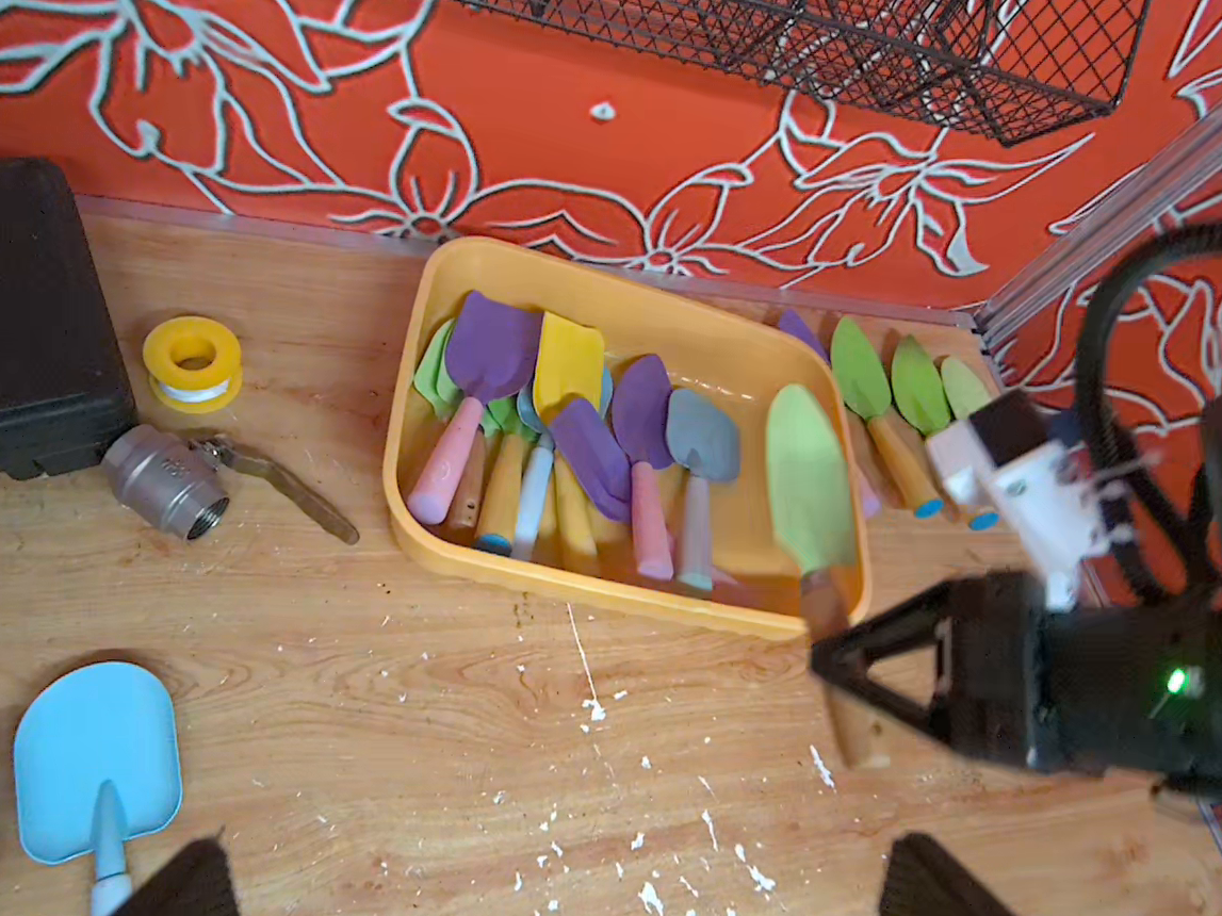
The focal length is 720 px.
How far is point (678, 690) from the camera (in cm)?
50.6
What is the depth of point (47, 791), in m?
0.355
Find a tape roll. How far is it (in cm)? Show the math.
Pixel: (190, 339)
Edge pixels: (188, 316), (198, 413)
Size in the image = sqrt((198 - 188)^2 + (413 - 316)^2) = 98 px
Actual size: about 6.3 cm
Distance = focal length * actual size / size in the image = 720 * 6.3 / 98 = 46.3 cm
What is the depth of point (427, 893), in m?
0.399
